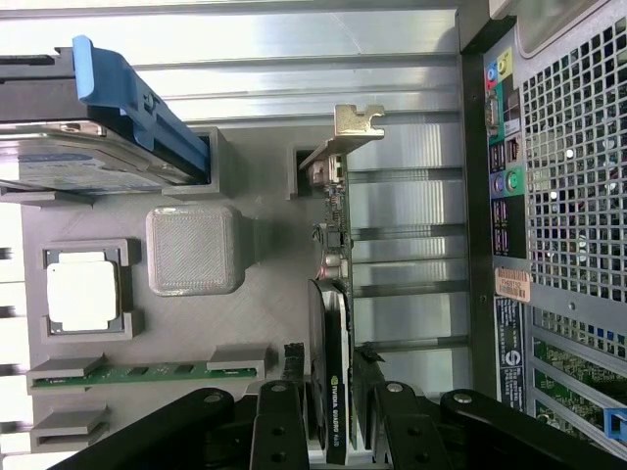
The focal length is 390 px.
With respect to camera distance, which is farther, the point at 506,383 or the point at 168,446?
the point at 506,383

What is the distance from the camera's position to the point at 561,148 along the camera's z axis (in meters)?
0.19

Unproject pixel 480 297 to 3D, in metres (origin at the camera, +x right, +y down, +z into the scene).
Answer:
(0.113, 0.039, 0.259)

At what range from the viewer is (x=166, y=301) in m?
0.26

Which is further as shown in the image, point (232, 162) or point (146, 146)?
point (232, 162)

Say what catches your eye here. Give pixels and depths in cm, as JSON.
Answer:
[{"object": "gpu", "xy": [331, 293], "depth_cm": 14.9}]

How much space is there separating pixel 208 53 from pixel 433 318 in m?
0.24

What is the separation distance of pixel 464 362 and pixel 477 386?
0.058 ft

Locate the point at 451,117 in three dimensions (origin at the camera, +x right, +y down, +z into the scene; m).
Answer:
(0.098, -0.087, 0.271)

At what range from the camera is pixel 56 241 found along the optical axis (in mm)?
255

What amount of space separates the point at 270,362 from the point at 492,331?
0.15 meters

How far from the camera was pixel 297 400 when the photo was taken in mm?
100

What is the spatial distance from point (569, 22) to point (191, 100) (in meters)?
0.22

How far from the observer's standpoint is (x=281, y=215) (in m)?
0.27

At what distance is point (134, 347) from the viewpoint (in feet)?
0.85

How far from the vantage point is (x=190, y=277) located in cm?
12.1

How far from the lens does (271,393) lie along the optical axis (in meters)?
0.10

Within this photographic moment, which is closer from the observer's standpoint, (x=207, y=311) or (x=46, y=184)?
(x=46, y=184)
